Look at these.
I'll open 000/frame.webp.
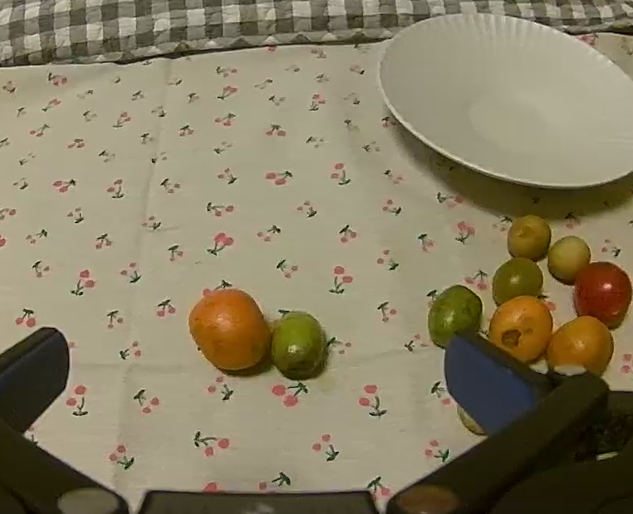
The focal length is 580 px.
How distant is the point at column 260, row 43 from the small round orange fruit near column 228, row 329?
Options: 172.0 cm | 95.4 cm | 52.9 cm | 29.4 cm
29.4 cm
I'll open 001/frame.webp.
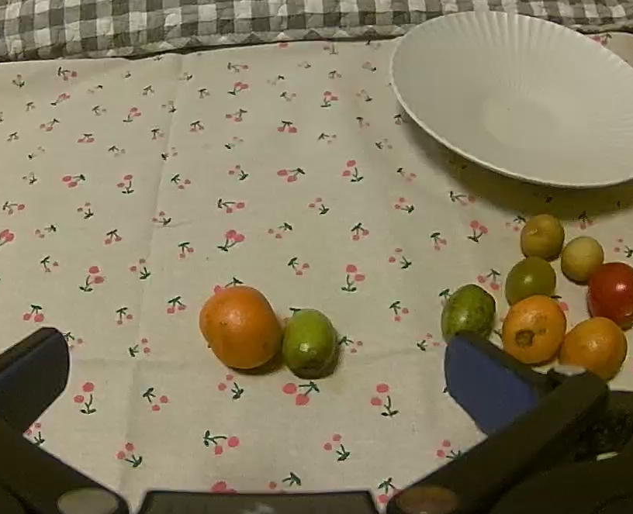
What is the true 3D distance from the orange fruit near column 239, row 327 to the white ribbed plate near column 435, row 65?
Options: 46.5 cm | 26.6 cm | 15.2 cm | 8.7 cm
26.6 cm
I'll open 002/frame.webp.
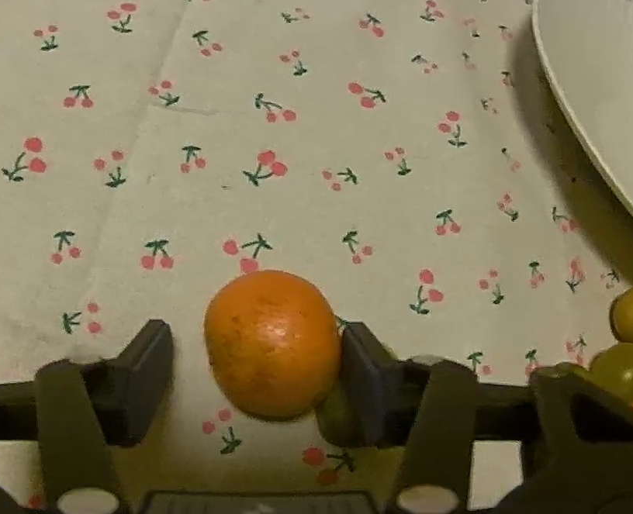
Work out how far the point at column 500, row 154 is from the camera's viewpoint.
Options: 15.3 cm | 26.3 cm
26.3 cm
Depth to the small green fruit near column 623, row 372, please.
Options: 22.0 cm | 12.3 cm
22.0 cm
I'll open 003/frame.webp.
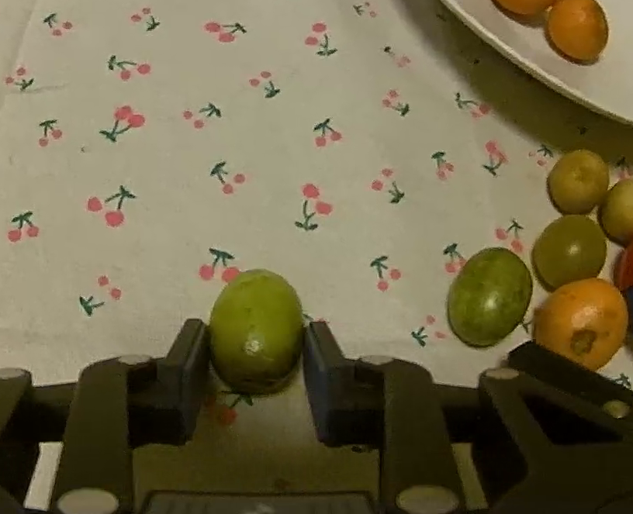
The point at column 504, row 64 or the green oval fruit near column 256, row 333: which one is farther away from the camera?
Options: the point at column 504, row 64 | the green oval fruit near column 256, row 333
the point at column 504, row 64
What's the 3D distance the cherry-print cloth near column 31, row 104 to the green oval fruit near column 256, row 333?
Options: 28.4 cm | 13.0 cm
13.0 cm
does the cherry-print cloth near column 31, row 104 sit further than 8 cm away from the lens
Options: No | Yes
Yes
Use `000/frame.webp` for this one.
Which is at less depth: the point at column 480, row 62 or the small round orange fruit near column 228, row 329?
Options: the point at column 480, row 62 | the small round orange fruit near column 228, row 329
the small round orange fruit near column 228, row 329
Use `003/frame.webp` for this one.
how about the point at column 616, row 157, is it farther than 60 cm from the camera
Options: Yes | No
No
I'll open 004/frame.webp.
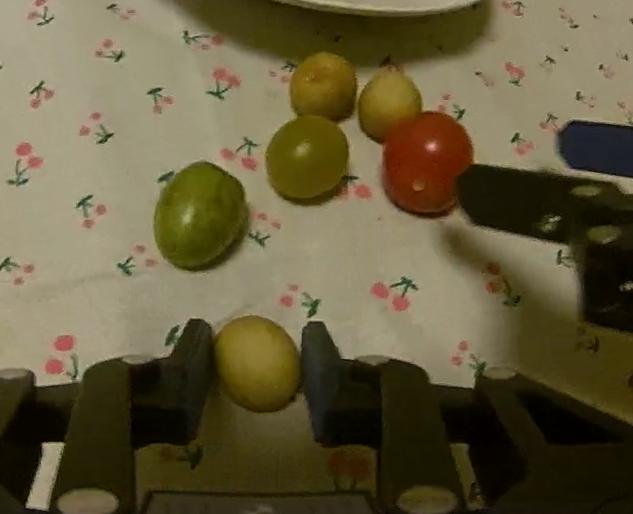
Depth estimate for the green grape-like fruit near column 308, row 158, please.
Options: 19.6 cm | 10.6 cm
19.6 cm
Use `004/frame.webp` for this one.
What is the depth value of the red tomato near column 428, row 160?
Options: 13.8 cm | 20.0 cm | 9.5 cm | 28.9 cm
20.0 cm
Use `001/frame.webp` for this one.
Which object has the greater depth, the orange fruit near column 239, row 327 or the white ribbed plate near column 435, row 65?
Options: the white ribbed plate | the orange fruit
the white ribbed plate
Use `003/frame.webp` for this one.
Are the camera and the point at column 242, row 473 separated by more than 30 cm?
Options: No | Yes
No
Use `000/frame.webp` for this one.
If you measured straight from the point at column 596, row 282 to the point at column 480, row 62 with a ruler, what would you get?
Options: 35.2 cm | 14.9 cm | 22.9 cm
22.9 cm
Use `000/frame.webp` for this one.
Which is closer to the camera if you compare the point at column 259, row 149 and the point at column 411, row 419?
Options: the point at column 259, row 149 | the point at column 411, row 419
the point at column 411, row 419
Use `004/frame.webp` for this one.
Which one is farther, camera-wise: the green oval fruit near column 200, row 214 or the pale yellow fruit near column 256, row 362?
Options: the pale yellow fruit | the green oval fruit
the green oval fruit
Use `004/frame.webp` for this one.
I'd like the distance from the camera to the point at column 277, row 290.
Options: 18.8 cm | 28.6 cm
18.8 cm
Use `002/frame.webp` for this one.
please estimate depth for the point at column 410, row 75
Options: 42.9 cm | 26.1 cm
26.1 cm
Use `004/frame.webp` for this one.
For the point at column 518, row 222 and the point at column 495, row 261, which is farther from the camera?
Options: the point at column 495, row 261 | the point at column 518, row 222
the point at column 495, row 261
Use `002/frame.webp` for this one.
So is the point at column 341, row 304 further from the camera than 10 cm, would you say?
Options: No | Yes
Yes
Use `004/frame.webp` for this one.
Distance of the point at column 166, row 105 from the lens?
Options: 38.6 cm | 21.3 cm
21.3 cm
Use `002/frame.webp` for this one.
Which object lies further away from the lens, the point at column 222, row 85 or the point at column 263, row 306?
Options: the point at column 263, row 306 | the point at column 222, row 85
the point at column 222, row 85
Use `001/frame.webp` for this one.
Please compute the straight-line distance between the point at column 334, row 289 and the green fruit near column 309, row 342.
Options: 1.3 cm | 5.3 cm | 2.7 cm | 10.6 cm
5.3 cm
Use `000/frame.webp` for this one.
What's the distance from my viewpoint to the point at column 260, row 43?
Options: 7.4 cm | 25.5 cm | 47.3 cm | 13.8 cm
47.3 cm
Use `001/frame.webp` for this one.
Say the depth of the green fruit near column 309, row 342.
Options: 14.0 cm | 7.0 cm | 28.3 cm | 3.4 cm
28.3 cm
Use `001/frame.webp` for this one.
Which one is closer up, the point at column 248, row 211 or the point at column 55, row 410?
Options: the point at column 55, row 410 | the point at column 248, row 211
the point at column 55, row 410
